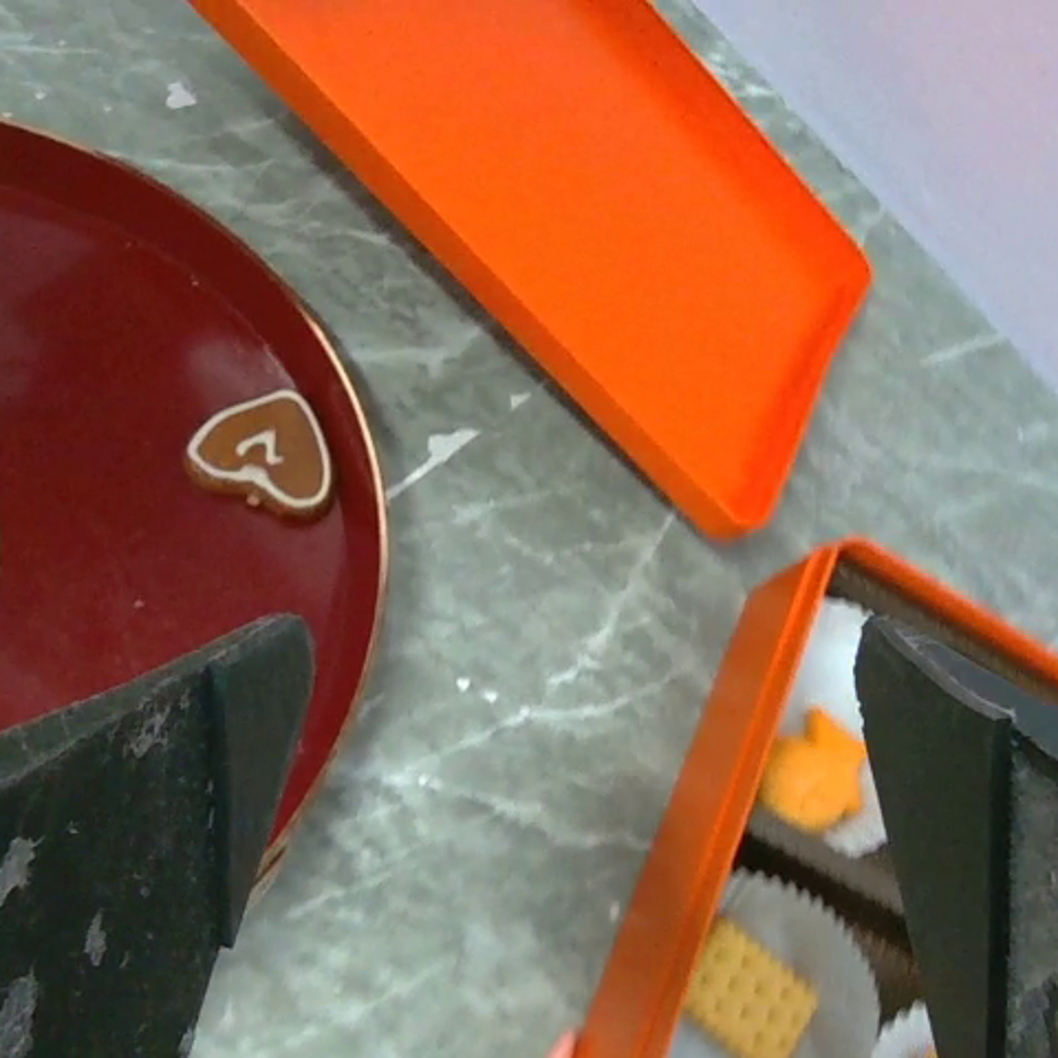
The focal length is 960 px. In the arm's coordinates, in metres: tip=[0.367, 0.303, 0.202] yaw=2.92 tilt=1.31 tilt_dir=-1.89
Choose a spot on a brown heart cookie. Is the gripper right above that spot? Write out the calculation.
Brown heart cookie: pixel (254, 452)
Where the gripper would land: (400, 806)
Offset right in the picture ≈ -0.062 m
Offset up in the picture ≈ 0.110 m
Picture right, in the arm's axes = (cos(yaw), sin(yaw)) = (cos(2.92), sin(2.92)) = (-0.976, 0.220)
Picture up, in the arm's axes = (-sin(yaw), cos(yaw)) = (-0.220, -0.976)
Move = offset right · picture right + offset up · picture up = -0.062 · (-0.976, 0.220) + 0.110 · (-0.220, -0.976) = (0.036, -0.121) m
New position = tip + move = (0.367, 0.303) + (0.036, -0.121) = (0.403, 0.182) m
Length of the move = √(0.036² + (-0.121)²) = 0.126 m
Lined up (within 0.02 m)? 0.126 ≥ 0.02, so no
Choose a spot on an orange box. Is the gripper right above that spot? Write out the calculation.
Orange box: pixel (851, 571)
Where the gripper would land: (400, 806)
Offset right in the picture ≈ 0.151 m
Offset up in the picture ≈ 0.085 m
Picture right, in the arm's axes = (cos(yaw), sin(yaw)) = (cos(2.92), sin(2.92)) = (-0.976, 0.220)
Picture up, in the arm's axes = (-sin(yaw), cos(yaw)) = (-0.220, -0.976)
Move = offset right · picture right + offset up · picture up = 0.151 · (-0.976, 0.220) + 0.085 · (-0.220, -0.976) = (-0.166, -0.050) m
New position = tip + move = (0.367, 0.303) + (-0.166, -0.050) = (0.201, 0.253) m
Length of the move = √((-0.166)² + (-0.050)²) = 0.173 m
Lined up (within 0.02 m)? 0.173 ≥ 0.02, so no
